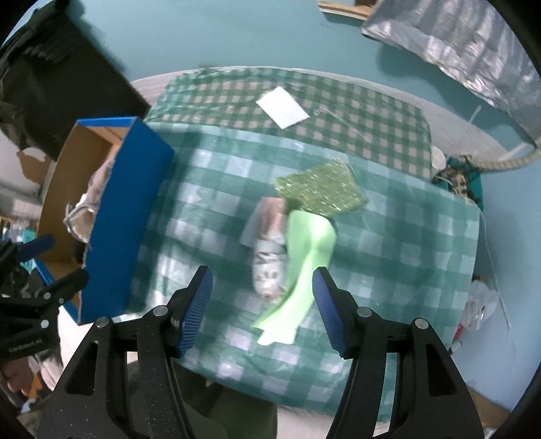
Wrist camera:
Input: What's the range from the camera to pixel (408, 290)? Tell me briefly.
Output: Close to 0.231 m.
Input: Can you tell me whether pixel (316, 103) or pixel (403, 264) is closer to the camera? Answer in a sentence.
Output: That would be pixel (403, 264).
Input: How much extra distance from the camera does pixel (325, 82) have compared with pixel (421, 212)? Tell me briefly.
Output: Approximately 0.395 m.
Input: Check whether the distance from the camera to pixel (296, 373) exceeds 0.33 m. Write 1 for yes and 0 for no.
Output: 0
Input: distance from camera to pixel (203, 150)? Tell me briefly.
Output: 0.316 m.
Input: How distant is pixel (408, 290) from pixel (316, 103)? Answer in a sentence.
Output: I get 0.676 m.
